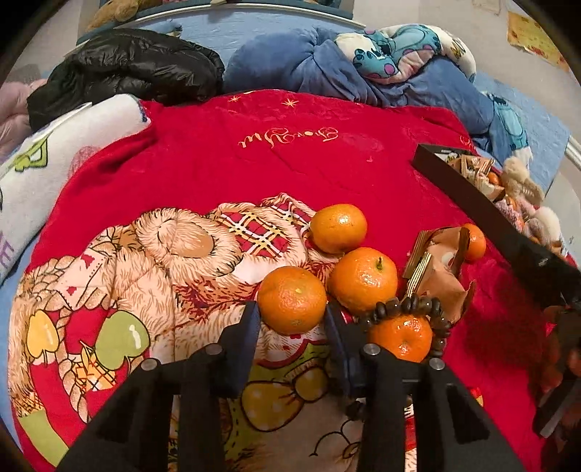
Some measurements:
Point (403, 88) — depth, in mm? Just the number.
501
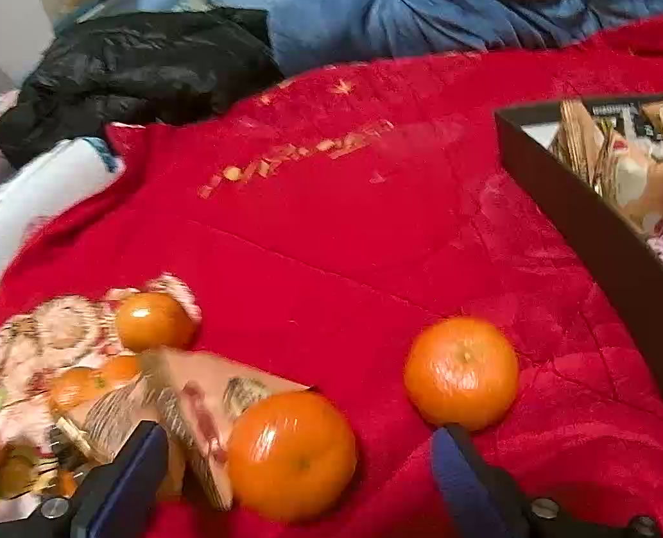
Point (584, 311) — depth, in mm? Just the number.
140
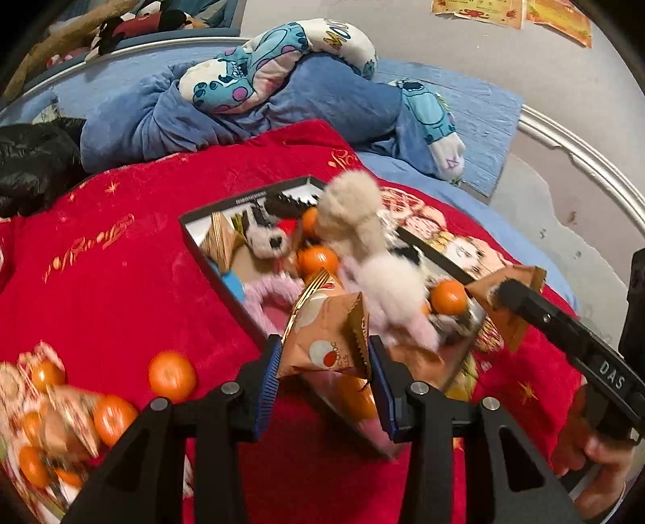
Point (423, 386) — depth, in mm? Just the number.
77
